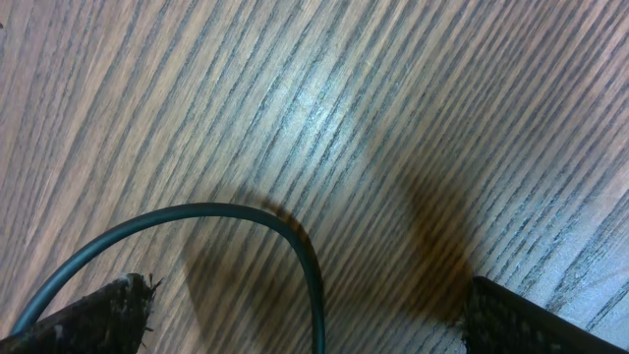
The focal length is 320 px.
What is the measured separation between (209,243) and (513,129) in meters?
0.10

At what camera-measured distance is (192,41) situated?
106 mm

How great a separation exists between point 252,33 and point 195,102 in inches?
1.18

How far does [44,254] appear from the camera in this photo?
5.14 inches

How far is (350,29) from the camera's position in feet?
0.31

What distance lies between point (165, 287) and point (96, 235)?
0.04 m

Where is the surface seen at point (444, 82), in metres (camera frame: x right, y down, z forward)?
(0.038, -0.027, 0.092)

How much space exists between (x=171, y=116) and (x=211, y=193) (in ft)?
0.10

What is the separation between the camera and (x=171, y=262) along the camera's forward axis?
11.8 centimetres

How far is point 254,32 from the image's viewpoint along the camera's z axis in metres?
0.10

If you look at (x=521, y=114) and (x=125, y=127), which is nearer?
(x=521, y=114)

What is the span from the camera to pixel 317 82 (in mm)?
99

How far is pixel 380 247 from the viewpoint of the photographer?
0.332ft

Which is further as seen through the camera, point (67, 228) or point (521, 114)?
point (67, 228)

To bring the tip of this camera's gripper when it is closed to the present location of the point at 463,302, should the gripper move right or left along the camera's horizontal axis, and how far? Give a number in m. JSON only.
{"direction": "right", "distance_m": 0.047}

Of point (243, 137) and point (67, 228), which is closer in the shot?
point (243, 137)

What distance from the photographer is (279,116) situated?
0.338ft

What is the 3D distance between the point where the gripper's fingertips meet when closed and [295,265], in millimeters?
15

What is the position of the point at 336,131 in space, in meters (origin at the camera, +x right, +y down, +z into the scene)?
(0.008, -0.014, 0.100)

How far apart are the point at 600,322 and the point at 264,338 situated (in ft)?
0.34

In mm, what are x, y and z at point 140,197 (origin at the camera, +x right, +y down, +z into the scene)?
(-64, 8, 118)

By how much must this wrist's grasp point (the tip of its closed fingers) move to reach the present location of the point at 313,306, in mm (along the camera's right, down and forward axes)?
(1, 9, 12)

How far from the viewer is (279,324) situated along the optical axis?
0.367ft

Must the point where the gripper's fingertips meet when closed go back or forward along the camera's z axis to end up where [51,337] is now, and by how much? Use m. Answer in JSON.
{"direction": "back", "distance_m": 0.036}

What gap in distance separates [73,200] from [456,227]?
0.461 feet
